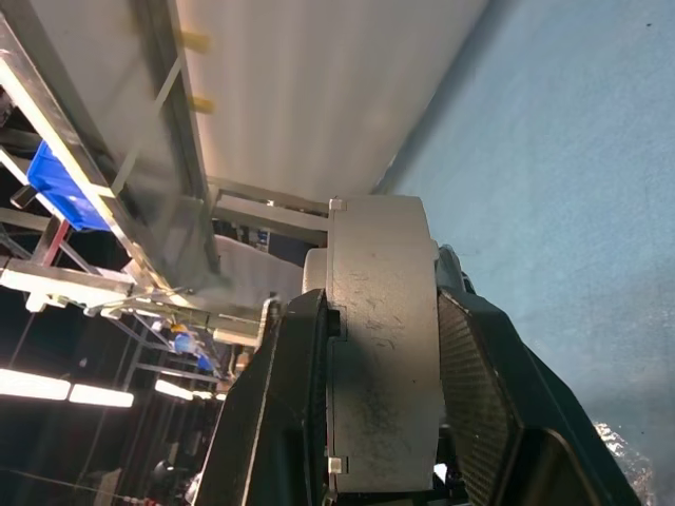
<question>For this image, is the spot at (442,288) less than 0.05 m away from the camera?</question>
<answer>No</answer>
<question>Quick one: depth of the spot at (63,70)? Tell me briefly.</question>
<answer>Relative to the camera, the spot at (63,70) sits at a depth of 0.368 m.</answer>
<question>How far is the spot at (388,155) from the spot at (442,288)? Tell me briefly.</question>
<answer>The Euclidean distance from the spot at (388,155) to the spot at (442,288) measures 0.783 m.</answer>
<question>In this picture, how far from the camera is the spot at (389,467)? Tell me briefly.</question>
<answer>The camera is separated from the spot at (389,467) by 0.092 m.</answer>
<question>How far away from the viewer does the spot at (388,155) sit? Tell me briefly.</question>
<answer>Looking through the camera, the spot at (388,155) is about 0.844 m away.</answer>
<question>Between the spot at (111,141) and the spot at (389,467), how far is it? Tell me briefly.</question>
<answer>The spot at (389,467) and the spot at (111,141) sit about 0.512 m from each other.</answer>
